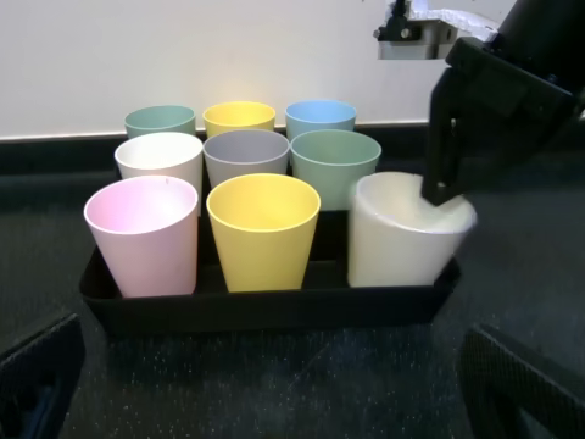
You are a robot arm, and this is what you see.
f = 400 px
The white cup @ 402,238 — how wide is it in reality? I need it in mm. 75
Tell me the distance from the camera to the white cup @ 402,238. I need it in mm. 242
